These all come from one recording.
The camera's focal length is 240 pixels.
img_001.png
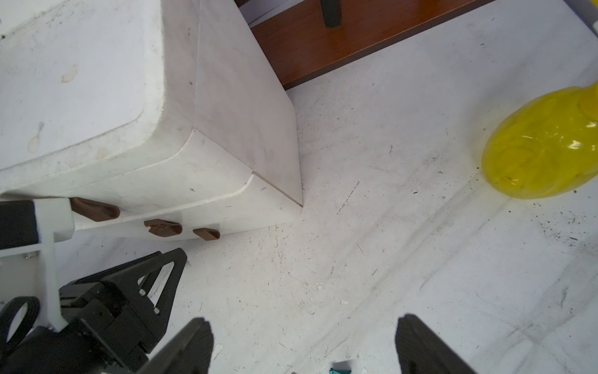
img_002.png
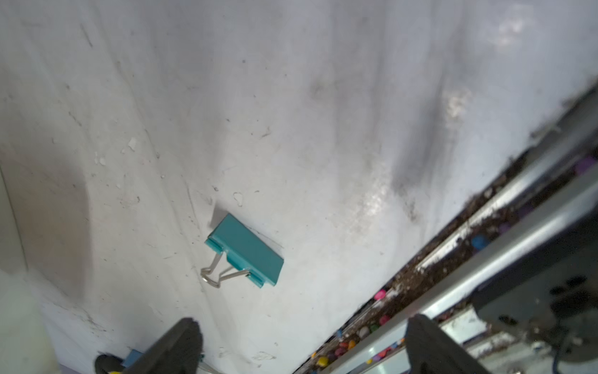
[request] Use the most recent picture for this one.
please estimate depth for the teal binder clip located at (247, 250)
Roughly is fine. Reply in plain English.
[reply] It's about 155 mm away.
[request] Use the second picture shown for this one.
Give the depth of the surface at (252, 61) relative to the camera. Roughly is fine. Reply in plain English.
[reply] It's about 109 mm away.
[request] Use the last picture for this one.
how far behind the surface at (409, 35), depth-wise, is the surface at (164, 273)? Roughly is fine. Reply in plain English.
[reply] Around 131 mm, I think.
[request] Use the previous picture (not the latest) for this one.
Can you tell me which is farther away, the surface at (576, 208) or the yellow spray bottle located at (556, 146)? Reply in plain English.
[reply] The surface at (576, 208) is further.
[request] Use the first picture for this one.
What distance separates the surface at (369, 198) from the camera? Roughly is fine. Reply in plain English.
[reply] Around 336 mm.
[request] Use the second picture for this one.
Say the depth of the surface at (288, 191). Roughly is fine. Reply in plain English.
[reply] The camera is 140 mm from the surface at (288, 191).
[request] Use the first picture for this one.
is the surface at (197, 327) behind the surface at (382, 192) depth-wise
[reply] no
